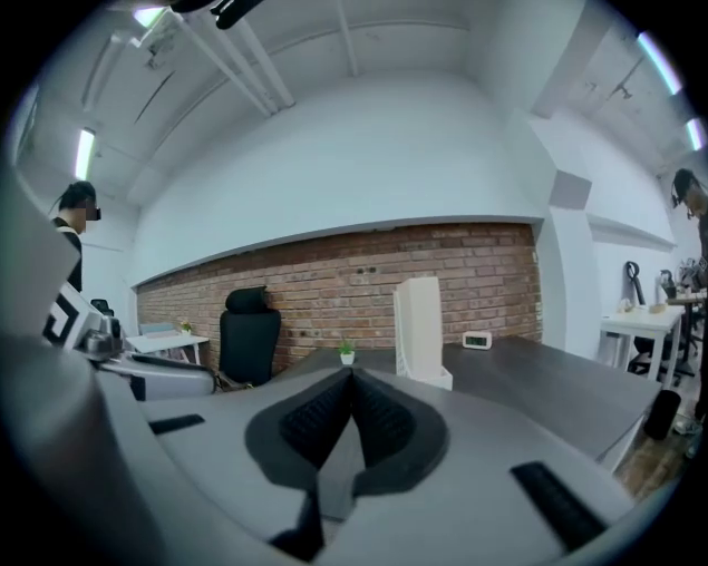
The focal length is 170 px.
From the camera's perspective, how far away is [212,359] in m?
1.164

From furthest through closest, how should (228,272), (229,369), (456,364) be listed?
(228,272) > (229,369) > (456,364)

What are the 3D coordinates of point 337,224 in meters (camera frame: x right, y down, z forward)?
(-0.088, -0.307, 0.854)

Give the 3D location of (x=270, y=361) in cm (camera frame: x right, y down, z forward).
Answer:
(-47.2, 44.4, 84.4)

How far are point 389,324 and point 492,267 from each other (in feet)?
2.229

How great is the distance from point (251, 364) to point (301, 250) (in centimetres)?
77.0

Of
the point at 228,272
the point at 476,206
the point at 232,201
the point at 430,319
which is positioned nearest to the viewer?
the point at 430,319

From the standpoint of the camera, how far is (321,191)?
89.0cm

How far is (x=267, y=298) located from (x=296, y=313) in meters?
0.249

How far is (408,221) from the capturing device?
0.811 meters

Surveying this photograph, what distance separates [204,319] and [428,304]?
1768mm

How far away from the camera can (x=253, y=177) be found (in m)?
1.023

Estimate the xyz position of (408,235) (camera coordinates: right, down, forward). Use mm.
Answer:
(308, -268, 905)

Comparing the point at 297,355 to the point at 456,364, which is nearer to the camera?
the point at 456,364

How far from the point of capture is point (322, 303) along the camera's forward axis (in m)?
0.979

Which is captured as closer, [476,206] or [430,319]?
[430,319]

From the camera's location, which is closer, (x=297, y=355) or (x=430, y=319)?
(x=430, y=319)

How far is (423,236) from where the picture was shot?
890mm

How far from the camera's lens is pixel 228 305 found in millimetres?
974

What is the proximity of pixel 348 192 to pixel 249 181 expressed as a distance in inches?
32.25

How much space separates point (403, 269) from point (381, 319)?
29.9 cm

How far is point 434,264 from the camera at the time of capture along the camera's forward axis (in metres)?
0.869

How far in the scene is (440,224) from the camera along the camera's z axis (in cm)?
87.3
